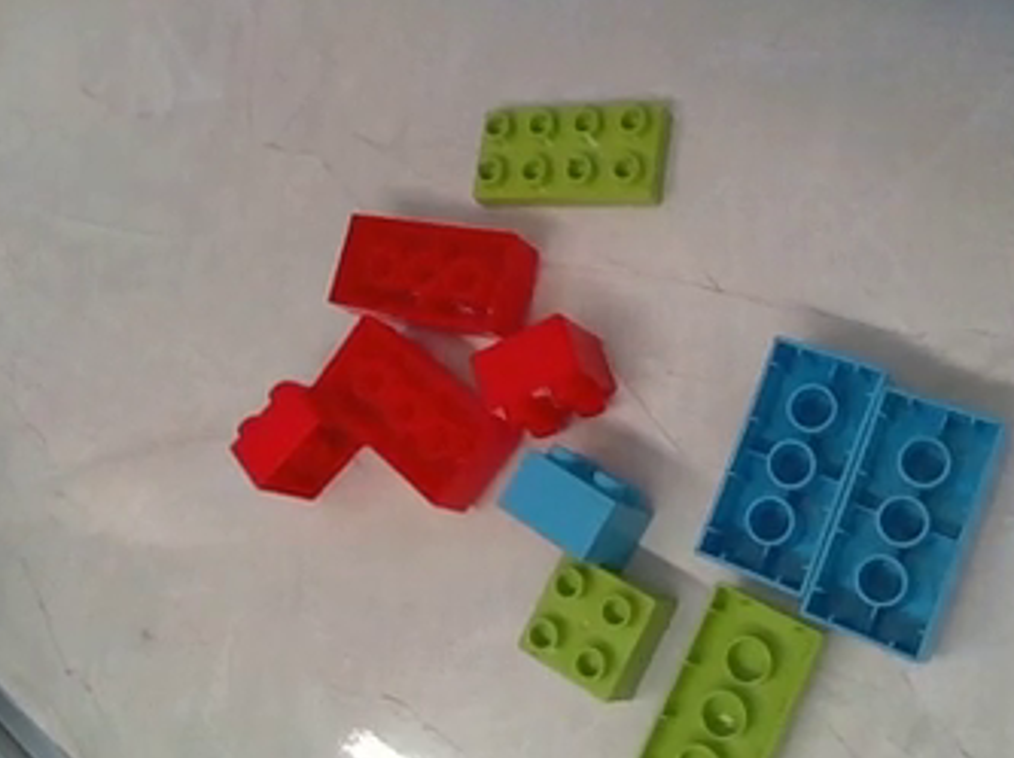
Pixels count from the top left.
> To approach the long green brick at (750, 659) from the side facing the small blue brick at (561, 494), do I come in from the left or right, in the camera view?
left
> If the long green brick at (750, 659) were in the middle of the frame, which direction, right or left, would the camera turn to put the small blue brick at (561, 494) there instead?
left
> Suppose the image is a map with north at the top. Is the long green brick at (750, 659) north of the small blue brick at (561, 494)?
no
